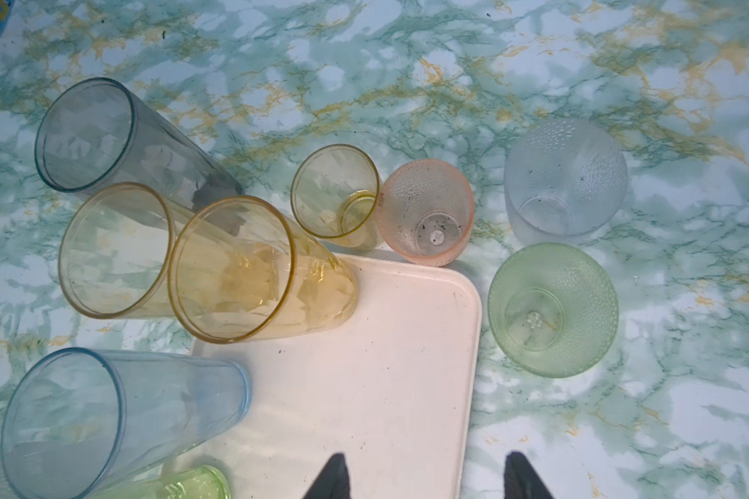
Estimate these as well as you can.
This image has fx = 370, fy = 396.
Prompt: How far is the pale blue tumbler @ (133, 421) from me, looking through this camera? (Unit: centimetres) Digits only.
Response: 21.5

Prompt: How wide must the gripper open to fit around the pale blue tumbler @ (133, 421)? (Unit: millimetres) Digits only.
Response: 77

